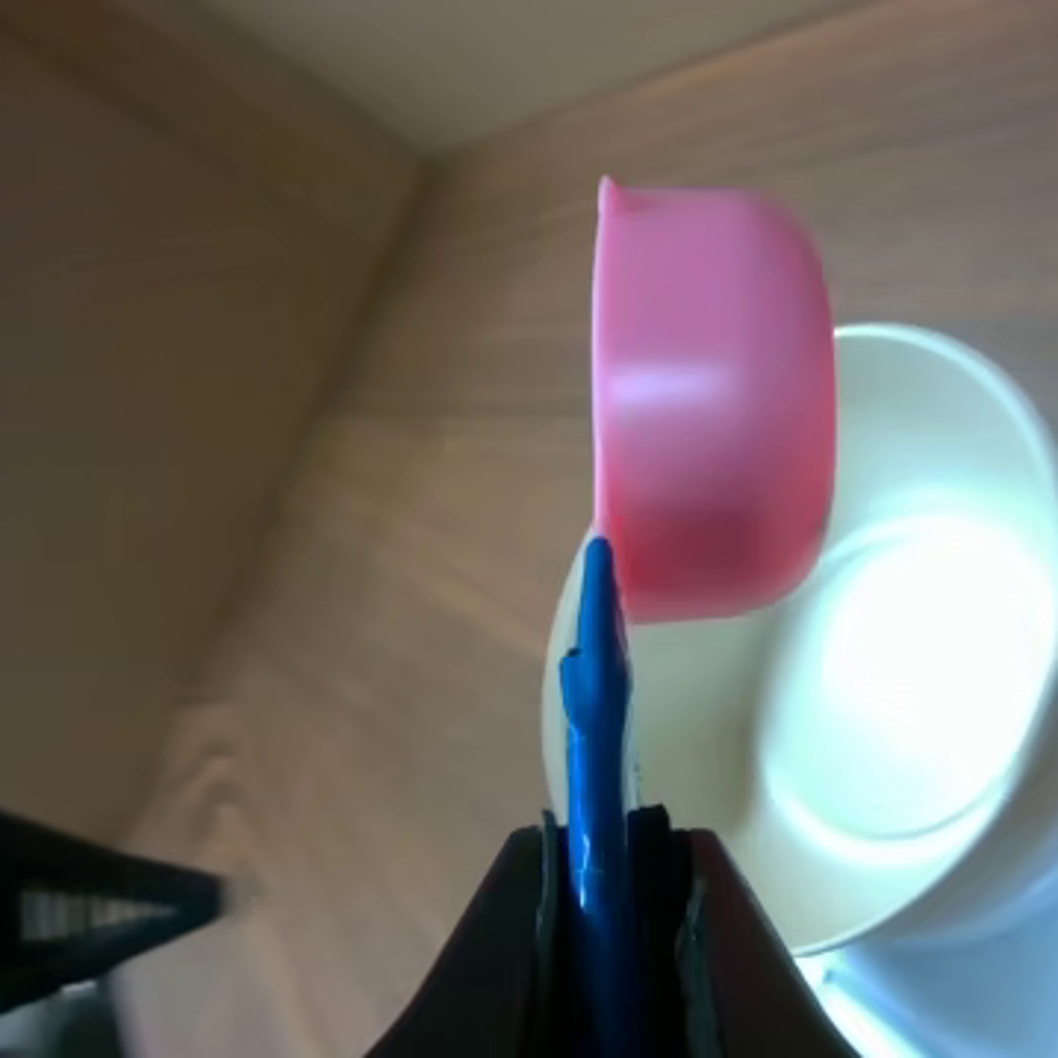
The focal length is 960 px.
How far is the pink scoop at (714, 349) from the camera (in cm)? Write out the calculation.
Real size ≈ 6.1 cm
Edges: (714, 190), (714, 614)
Size in the image = 614 - 190 = 424 px
Distance = focal length * real size / size in the image = 960 * 6.1 / 424 = 13.8 cm
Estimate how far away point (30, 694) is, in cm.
84.5
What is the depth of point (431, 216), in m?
0.862
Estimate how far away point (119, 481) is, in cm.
85.0
